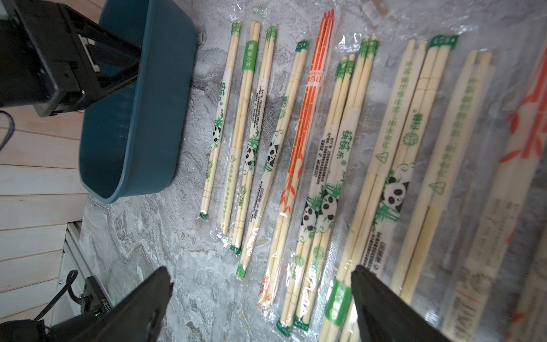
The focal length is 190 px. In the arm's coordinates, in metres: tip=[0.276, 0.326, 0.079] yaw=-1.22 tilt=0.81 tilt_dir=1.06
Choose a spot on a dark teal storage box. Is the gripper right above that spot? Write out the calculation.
Dark teal storage box: at (141, 118)
Going straight down, the gripper lands at: (311, 249)
Gap right in the image: about -0.150 m
Gap up in the image: about 0.107 m
Image right, in the arm's axes = (cos(yaw), sin(yaw)) = (cos(-1.22), sin(-1.22)) = (0.344, -0.939)
Image up, in the arm's axes = (-sin(yaw), cos(yaw)) = (0.939, 0.344)
Move = gap right * image right + gap up * image up = -0.150 * (0.344, -0.939) + 0.107 * (0.939, 0.344) = (0.049, 0.178) m
Target = tip + move = (0.276, 0.326) + (0.049, 0.178) = (0.325, 0.504) m
Distance to move = sqrt(0.049^2 + 0.178^2) = 0.185 m
Lined up (within 0.02 m)? 0.185 >= 0.02, so no
